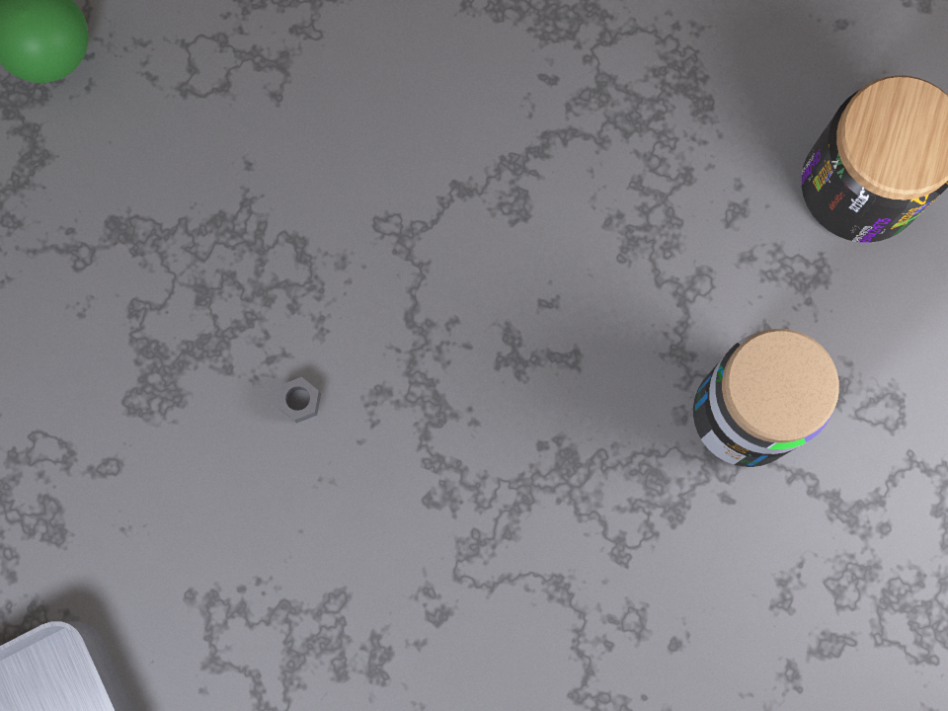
Edge to edge, the nut near (292, 388) spans 3.1 cm.
The camera sees the ball near (41, 39) at a depth of 90.1 cm.
The camera is separated from the jar near (879, 159) by 83.4 cm.
